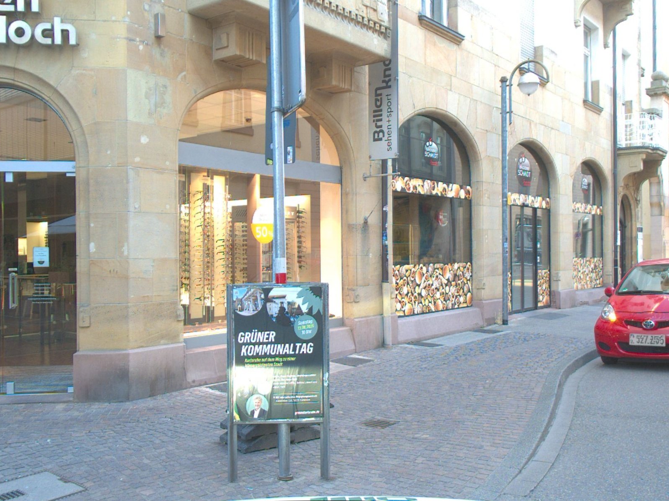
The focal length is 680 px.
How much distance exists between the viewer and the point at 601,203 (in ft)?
64.3

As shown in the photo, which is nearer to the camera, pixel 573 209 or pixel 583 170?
pixel 573 209

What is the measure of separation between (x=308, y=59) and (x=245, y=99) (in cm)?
505

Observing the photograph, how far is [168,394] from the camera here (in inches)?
276

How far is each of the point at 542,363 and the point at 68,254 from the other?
60.4 ft

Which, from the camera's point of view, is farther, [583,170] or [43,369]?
[583,170]

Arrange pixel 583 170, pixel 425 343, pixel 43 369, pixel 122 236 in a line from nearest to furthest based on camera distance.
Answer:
pixel 122 236, pixel 43 369, pixel 425 343, pixel 583 170

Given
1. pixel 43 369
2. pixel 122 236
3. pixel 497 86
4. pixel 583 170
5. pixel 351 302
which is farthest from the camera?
pixel 583 170

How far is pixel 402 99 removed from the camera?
10697 millimetres

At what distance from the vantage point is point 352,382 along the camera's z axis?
7.65 metres

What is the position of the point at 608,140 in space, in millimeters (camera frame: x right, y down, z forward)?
(7751, -2977, 19182)

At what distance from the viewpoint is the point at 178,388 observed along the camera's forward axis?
7116 millimetres

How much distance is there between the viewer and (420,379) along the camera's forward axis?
25.6 ft

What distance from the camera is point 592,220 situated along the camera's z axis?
1979 cm

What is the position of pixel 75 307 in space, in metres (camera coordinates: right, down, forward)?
(-2.62, 0.56, 6.81)

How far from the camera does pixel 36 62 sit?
260 inches

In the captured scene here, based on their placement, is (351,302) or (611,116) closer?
(351,302)

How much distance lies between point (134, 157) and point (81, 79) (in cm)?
89

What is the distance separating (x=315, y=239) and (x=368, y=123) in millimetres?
1876

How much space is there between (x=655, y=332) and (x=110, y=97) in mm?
7163

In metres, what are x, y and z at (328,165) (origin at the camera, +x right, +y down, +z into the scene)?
(-0.08, -1.16, 9.56)

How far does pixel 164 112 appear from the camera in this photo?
23.1ft

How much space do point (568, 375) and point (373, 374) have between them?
7.78 feet
